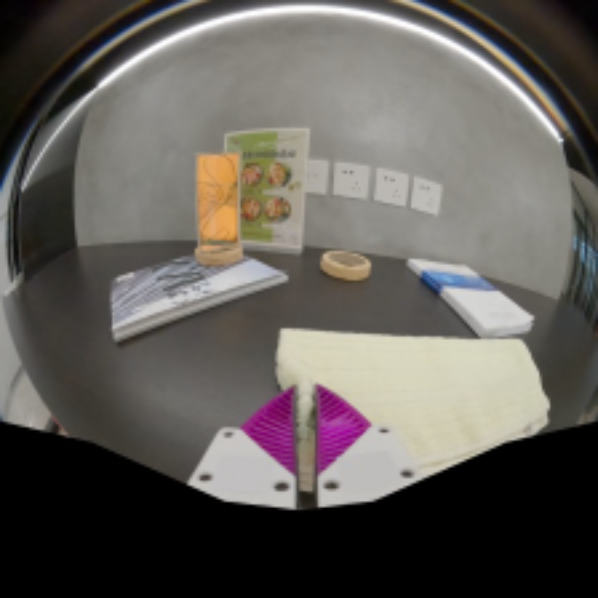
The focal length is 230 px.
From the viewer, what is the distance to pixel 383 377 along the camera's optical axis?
20.9 centimetres

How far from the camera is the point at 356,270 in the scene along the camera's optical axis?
42.9 cm

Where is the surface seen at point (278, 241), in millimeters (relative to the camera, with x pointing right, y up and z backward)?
(-50, 138, -558)

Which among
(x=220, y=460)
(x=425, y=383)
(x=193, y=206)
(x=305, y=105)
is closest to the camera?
(x=220, y=460)

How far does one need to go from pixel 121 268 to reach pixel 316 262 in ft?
1.570

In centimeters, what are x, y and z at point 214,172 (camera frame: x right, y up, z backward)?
(-15.5, 23.1, -36.3)

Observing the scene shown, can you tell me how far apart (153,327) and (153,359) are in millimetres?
67

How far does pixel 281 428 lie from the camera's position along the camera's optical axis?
10.1cm

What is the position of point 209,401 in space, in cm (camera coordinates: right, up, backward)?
(-8.1, -9.3, -18.4)

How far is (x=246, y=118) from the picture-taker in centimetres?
46.2

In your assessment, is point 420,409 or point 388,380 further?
point 388,380

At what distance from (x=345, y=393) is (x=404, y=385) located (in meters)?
0.061

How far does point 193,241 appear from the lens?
0.627m

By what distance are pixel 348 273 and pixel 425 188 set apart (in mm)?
343

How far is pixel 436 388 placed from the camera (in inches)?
7.52

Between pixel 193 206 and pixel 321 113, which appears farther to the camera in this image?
pixel 193 206

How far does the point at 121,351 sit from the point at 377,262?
54.9 cm

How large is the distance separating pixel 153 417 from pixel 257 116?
25.65 inches

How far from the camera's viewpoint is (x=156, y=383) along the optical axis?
0.626 ft

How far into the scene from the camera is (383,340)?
0.262m

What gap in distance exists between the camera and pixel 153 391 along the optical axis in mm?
181

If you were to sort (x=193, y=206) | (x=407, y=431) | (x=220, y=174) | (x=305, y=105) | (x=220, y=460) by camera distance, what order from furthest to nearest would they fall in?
(x=193, y=206), (x=305, y=105), (x=220, y=174), (x=407, y=431), (x=220, y=460)

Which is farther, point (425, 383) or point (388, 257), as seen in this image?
point (388, 257)
